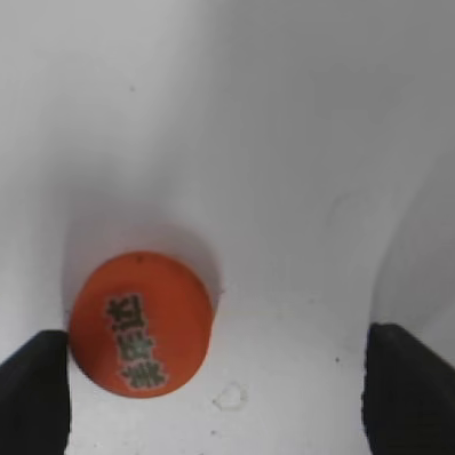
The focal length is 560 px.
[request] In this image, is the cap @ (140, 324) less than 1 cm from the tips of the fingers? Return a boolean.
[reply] False
